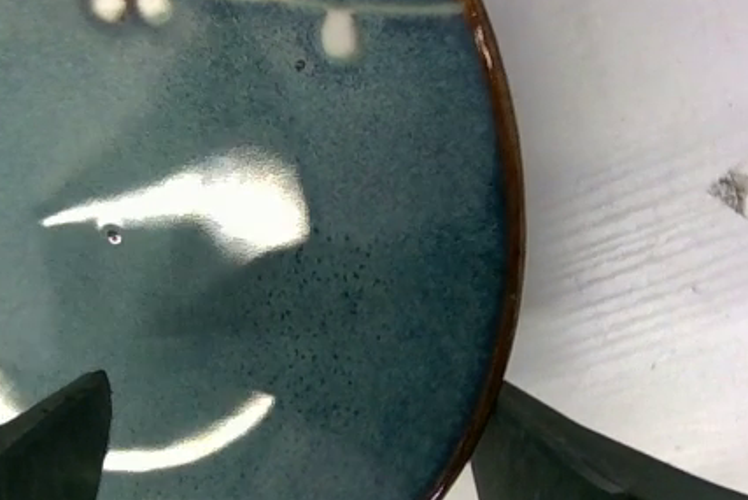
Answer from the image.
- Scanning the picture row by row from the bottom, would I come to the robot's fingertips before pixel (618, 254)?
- Yes.
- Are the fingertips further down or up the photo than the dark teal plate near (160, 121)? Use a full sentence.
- In the photo, the fingertips appear further down.
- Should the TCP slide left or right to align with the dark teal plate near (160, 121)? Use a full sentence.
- In this image, the dark teal plate near (160, 121) sits on the gripper's left.
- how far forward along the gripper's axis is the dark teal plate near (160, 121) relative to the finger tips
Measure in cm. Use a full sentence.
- Projected onto the approach axis, the distance from the fingertips to the dark teal plate near (160, 121) comes to 4.5 cm.
